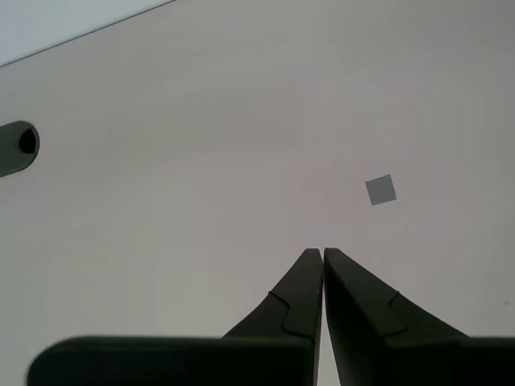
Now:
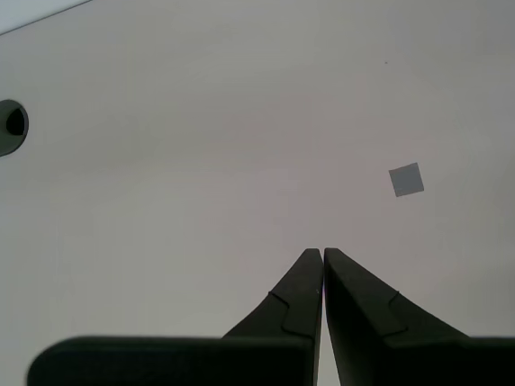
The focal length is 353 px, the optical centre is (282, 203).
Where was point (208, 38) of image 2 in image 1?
[202, 64]
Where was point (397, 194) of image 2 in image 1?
[372, 203]
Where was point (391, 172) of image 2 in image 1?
[367, 183]
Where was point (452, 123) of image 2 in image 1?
[420, 139]
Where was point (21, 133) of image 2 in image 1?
[32, 151]
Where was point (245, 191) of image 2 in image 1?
[237, 202]
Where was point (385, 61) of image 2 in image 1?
[361, 84]
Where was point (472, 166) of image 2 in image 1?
[438, 177]
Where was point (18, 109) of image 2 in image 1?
[29, 129]
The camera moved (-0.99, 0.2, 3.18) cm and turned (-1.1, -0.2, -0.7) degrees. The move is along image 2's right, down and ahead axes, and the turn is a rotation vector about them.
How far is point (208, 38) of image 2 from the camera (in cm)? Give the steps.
In image 1: (202, 64)
Lens distortion: small
With the camera's turn undone = (202, 64) rotated by (1.1, 0.2, 0.7) degrees = (204, 55)
Shift in y = 55 - 38 = 17 px
Pixels from centre = 55 - 203 = -148 px
Depth = (focal length · move down - pixels from centre · move ahead) / shift = (353 · 0.2 - (-148) · 3.18) / 17 = (70.6 - (-470.64)) / 17 = 541.24 / 17 = 31.8 cm
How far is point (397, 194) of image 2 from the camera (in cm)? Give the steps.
In image 1: (372, 203)
Lens distortion: small
With the camera's turn undone = (372, 203) rotated by (1.1, 0.2, 0.7) degrees = (373, 197)
Shift in x = 373 - 397 = -24 px
Pixels from centre = 373 - 282 = 91 px
Depth = (focal length · move right - pixels from centre · move ahead) / shift = (353 · (-0.99) - 91 · 3.18) / (-24) = (-349.47 - 289.38) / (-24) = -638.85 / (-24) = 26.6 cm
